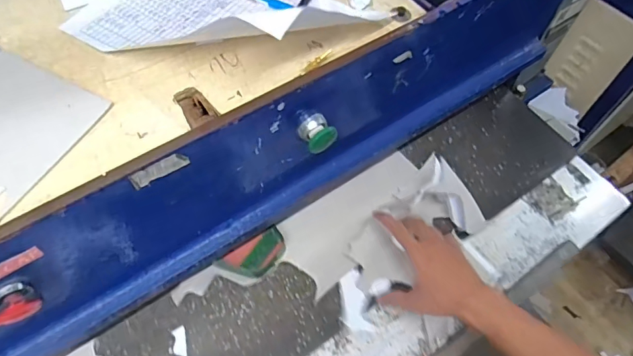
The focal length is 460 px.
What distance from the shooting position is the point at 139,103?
0.43 metres

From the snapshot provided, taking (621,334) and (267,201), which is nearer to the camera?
(267,201)

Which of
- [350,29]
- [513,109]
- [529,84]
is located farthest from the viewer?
[529,84]

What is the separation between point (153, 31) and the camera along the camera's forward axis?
0.48 m

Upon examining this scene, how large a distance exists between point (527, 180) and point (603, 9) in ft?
2.92

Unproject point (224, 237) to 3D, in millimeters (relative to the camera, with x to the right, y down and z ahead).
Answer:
(-114, 73, 573)

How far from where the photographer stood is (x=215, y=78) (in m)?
0.46

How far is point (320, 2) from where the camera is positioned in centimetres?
51.3

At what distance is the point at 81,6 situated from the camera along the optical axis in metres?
0.50

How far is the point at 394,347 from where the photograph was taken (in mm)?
643

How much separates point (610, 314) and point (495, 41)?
1473 mm

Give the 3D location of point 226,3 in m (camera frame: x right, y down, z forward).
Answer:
(-0.101, -0.198, 0.512)

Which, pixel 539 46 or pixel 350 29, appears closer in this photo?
pixel 350 29

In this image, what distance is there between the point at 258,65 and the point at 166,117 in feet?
0.35

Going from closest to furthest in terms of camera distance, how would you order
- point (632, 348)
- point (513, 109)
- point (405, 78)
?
point (405, 78), point (513, 109), point (632, 348)

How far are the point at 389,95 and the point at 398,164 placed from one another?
0.631 feet

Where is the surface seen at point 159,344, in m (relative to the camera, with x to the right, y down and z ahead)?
(-0.200, 0.211, 0.599)

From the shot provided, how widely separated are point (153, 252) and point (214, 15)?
0.28 m

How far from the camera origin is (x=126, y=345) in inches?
23.43

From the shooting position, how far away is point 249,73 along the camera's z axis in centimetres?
46.2

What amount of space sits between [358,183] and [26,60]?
47.3 centimetres

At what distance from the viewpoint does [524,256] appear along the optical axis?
728 mm

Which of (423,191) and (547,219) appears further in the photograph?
(547,219)
